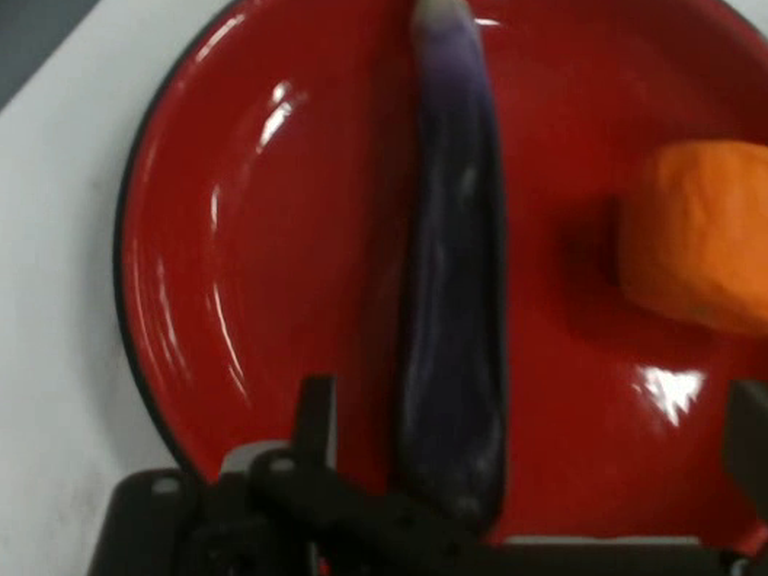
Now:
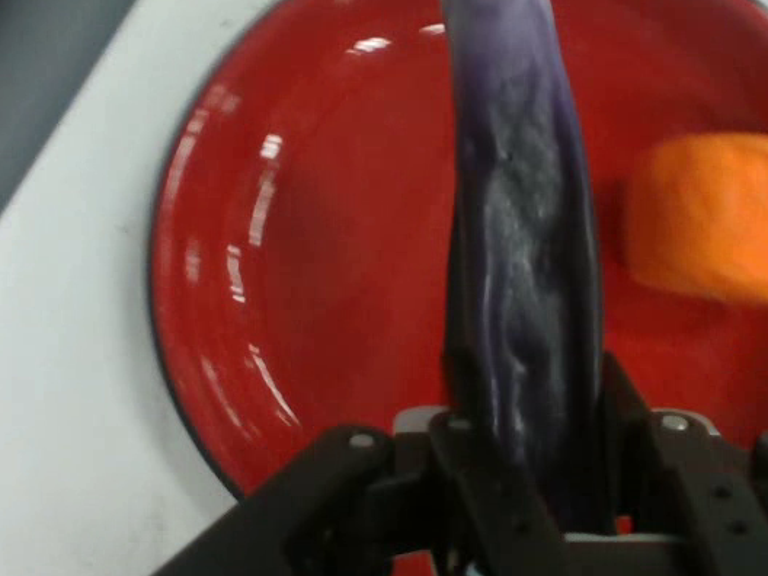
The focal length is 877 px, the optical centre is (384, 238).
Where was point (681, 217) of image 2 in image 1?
[687, 218]
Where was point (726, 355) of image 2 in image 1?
[712, 379]
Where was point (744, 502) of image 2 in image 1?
on the gripper
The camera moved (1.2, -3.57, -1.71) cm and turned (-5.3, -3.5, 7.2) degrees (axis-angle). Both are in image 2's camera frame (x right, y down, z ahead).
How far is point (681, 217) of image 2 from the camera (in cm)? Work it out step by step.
In image 1: (687, 218)
Lens distortion: small
Corrected for the turn = (687, 218) rotated by (5.3, 3.5, -7.2) degrees = (741, 93)
Disparity in y = 93 - 217 = -124 px
Pixels from centre = 93 - 238 = -145 px
Depth = (focal length · move down - pixels from centre · move ahead) / disparity = (877 · (-3.57) - (-145) · (-1.71)) / (-124) = (-3130.89 - 247.95) / (-124) = -3378.84 / (-124) = 27.2 cm
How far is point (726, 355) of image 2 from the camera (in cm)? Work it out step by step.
In image 1: (712, 379)
Lens distortion: small
Corrected for the turn = (712, 379) rotated by (5.3, 3.5, -7.2) degrees = (782, 253)
Disparity in y = 253 - 355 = -102 px
Pixels from centre = 253 - 238 = 15 px
Depth = (focal length · move down - pixels from centre · move ahead) / disparity = (877 · (-3.57) - 15 · (-1.71)) / (-102) = (-3130.89 - (-25.65)) / (-102) = -3105.24 / (-102) = 30.4 cm
